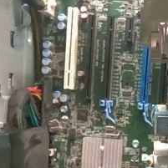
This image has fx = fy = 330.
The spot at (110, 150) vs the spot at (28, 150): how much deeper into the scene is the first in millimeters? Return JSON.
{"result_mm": 60}

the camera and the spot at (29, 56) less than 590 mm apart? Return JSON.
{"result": true}

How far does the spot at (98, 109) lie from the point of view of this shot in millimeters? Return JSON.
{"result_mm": 368}

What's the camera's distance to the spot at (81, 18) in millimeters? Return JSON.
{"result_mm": 369}

